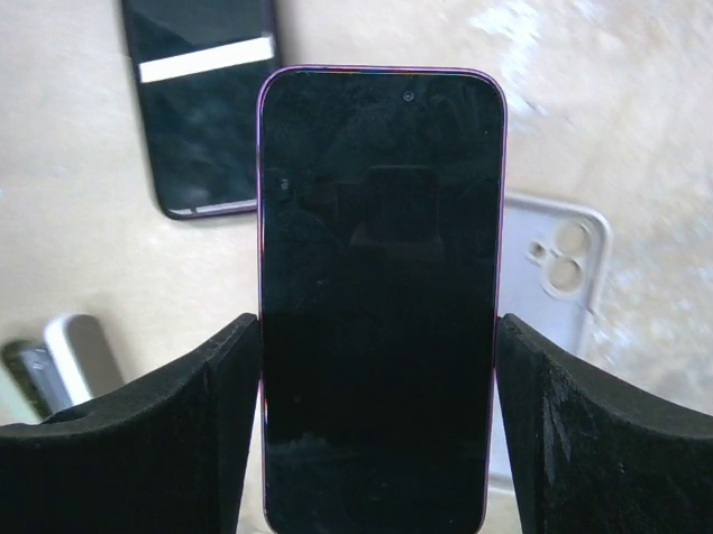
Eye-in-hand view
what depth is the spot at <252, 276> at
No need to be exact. 26 cm
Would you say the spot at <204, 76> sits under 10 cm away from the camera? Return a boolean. false
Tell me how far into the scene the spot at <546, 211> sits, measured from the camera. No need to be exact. 24 cm
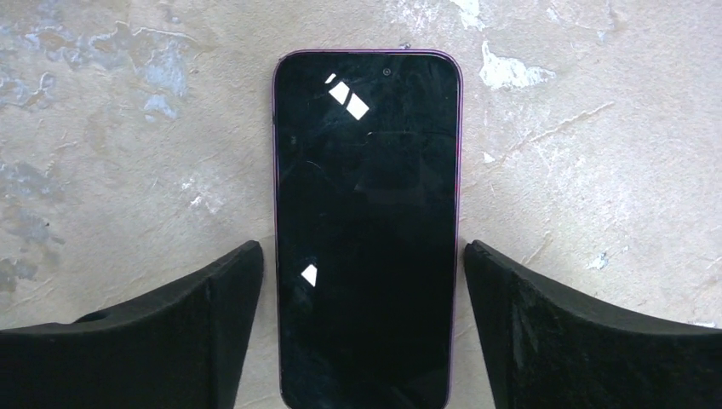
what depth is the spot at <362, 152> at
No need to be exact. 14 cm
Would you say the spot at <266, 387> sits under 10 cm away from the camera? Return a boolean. false
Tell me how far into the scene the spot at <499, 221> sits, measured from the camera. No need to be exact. 15 cm
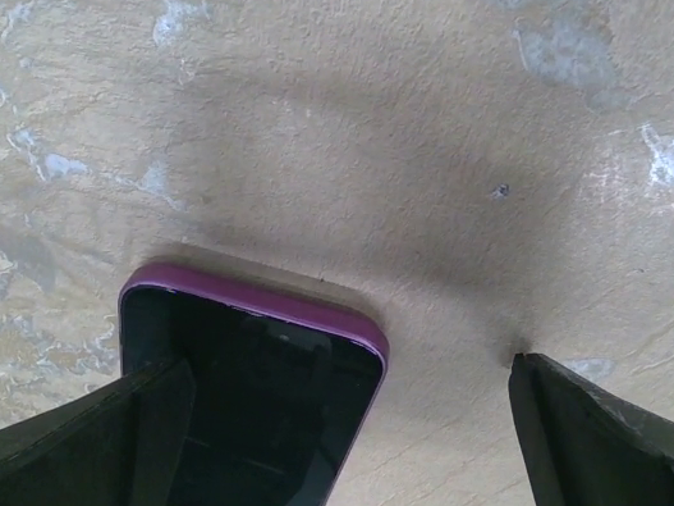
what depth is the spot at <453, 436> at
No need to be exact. 17 cm
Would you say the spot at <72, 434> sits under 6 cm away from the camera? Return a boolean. false
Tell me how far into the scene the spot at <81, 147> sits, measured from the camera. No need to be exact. 13 cm
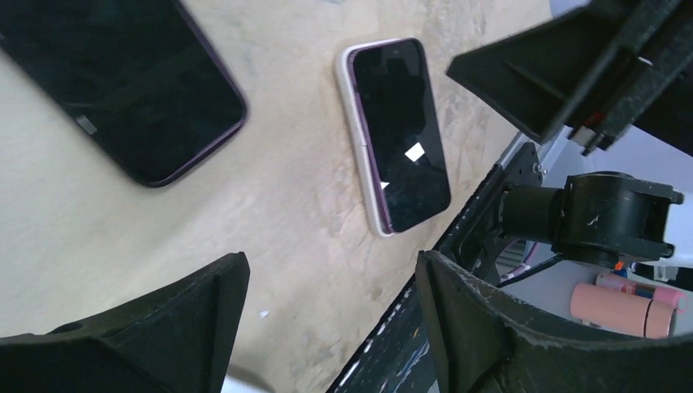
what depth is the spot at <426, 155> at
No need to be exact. 31 cm
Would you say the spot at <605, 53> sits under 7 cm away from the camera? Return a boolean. false
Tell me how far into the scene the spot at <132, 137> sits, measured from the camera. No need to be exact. 17 cm
